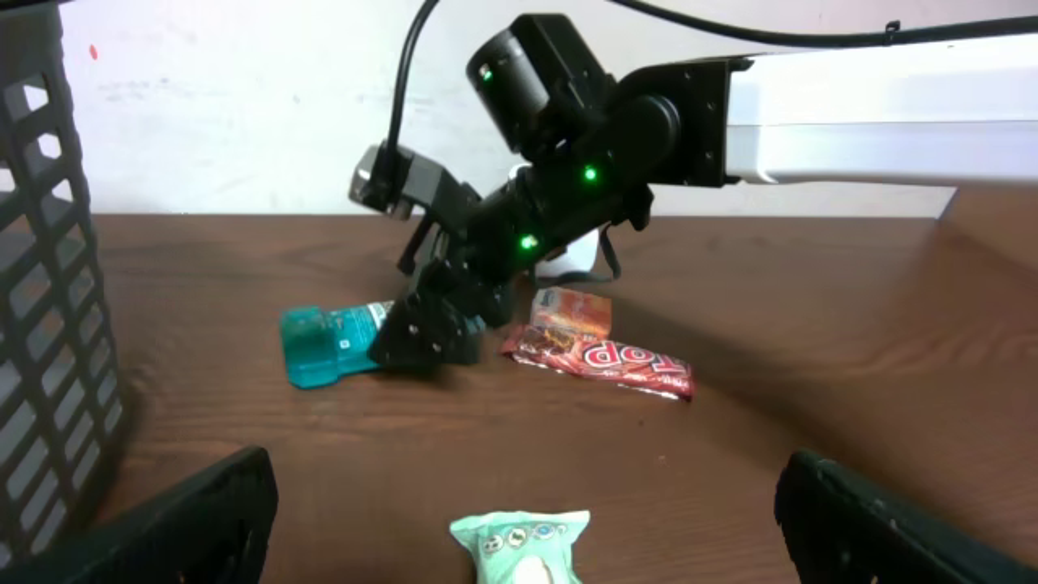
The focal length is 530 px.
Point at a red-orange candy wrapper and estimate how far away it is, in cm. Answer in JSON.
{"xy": [592, 357], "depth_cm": 46.9}
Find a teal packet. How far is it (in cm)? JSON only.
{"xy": [516, 542], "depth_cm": 30.2}
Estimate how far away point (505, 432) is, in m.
0.403
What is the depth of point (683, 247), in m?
0.704
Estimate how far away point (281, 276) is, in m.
0.522
